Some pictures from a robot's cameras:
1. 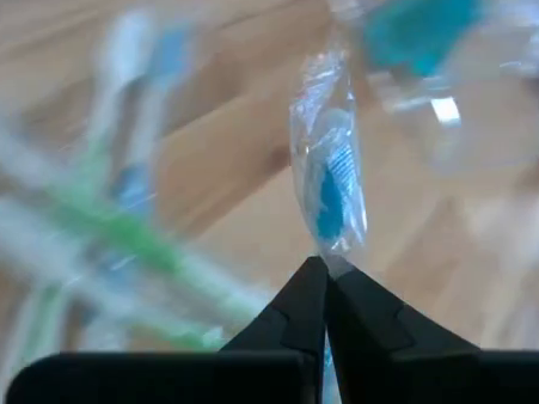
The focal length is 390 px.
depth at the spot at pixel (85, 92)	6.2 in
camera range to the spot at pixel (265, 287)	7.6 in
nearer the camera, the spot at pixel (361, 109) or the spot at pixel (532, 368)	The spot at pixel (532, 368)
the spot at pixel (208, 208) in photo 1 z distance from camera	7.2 in
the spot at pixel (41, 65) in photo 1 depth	5.9 in
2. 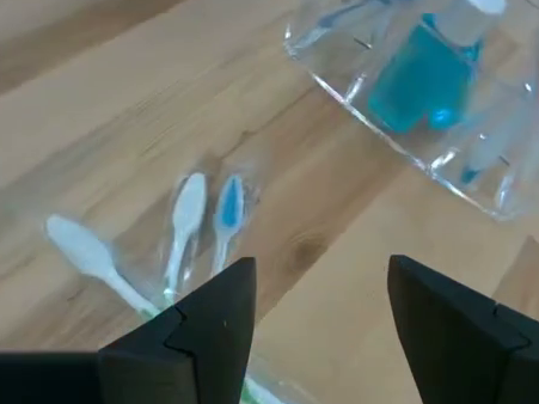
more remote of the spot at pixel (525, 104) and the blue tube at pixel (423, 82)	The spot at pixel (525, 104)
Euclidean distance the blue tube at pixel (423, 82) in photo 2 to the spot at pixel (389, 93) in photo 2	0.9 in
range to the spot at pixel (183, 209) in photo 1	6.9 in
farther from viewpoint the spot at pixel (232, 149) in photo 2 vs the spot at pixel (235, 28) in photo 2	The spot at pixel (235, 28) in photo 2
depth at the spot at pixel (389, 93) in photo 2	9.0 in
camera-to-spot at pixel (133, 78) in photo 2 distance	8.9 in
